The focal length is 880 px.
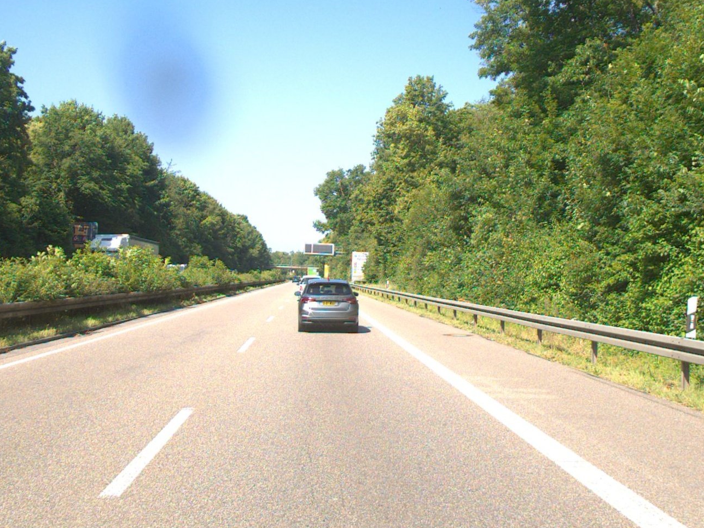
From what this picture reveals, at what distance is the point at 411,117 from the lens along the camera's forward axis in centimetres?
7951

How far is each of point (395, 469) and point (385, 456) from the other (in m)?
0.58

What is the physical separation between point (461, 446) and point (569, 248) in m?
18.0

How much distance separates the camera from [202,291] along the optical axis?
55836 millimetres

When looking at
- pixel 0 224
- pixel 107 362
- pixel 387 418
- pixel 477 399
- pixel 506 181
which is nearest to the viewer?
pixel 387 418

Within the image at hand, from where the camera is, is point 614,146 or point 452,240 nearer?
point 614,146

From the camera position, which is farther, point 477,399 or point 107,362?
point 107,362

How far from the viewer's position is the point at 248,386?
479 inches

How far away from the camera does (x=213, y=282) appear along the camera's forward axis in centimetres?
6279

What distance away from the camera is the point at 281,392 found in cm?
1160

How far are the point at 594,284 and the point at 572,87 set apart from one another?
24.0 metres

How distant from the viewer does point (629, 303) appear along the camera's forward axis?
778 inches

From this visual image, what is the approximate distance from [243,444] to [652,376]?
7.53 meters

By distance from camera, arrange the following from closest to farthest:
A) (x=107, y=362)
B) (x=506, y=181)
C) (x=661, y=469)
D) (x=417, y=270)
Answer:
(x=661, y=469)
(x=107, y=362)
(x=506, y=181)
(x=417, y=270)

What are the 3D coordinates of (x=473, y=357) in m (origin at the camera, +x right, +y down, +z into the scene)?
(2.37, 1.73, 17.19)

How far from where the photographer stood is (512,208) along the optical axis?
35774 mm

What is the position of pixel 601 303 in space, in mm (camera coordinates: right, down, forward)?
(6288, 965, 22401)

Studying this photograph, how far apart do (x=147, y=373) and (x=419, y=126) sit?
68668 mm

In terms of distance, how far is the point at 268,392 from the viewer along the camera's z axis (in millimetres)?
11577

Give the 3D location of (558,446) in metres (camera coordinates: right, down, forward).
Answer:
(1.89, 1.59, 8.11)

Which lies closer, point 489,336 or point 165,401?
point 165,401

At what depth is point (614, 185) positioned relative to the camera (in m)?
22.5

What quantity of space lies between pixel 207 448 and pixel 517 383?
21.1ft
